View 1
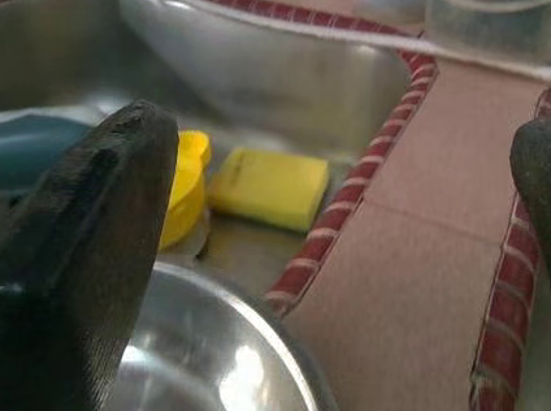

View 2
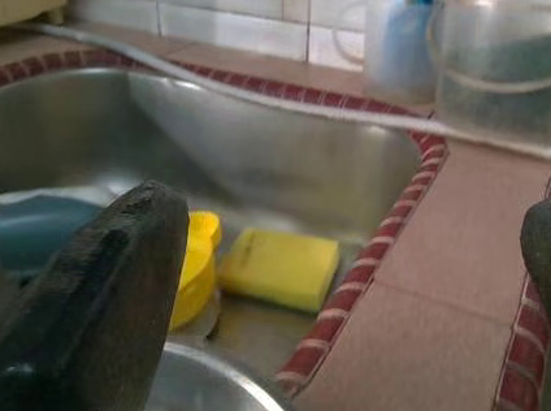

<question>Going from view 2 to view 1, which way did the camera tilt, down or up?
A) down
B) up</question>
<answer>A)</answer>
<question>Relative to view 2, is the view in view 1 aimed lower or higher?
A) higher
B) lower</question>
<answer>B)</answer>
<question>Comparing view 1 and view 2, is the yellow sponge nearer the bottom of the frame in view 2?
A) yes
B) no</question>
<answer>A)</answer>
